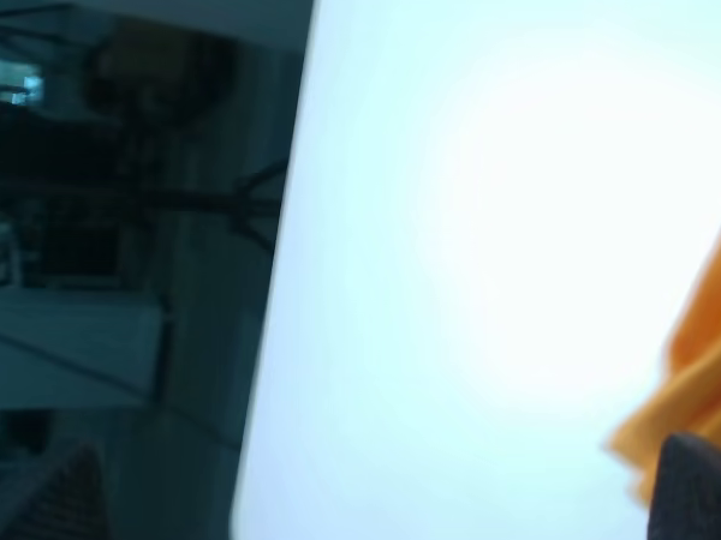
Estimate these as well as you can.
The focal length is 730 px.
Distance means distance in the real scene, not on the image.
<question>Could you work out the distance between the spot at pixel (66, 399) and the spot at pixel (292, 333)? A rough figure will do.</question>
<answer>approximately 2133 millimetres</answer>
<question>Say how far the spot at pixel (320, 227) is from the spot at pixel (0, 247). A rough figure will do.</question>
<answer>approximately 2369 millimetres</answer>
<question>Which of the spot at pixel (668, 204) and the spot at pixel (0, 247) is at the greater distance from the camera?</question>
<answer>the spot at pixel (0, 247)</answer>
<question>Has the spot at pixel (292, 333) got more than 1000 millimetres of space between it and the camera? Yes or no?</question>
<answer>no</answer>
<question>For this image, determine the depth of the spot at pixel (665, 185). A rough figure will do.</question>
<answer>approximately 284 millimetres</answer>
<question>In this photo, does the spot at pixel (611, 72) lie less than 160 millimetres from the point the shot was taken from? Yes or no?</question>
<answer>no</answer>
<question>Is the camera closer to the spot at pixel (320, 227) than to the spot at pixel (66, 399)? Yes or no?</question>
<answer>yes</answer>
